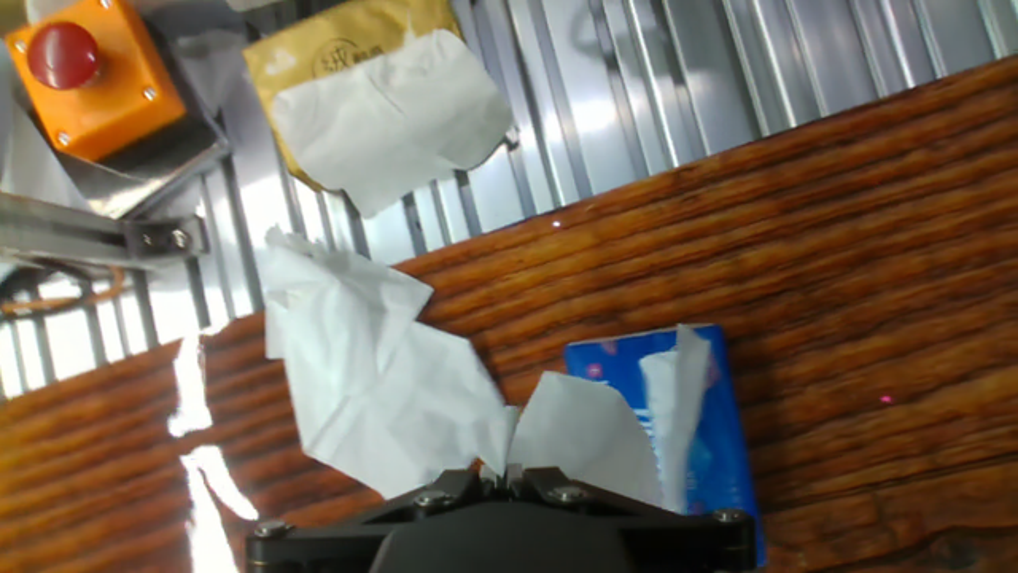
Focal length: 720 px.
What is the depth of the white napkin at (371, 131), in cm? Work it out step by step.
Physical size ≈ 12.7 cm
Edge pixels: (301, 165), (488, 76)
Size in pixels = √((488 − 301)² + (165 − 76)²) = 207 px
Distance from the camera = focal length × physical size ÷ size in pixels = 720 × 12.7 ÷ 207 = 44.2 cm
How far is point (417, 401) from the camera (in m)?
0.47
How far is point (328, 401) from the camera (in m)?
0.47
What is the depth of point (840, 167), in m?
0.47
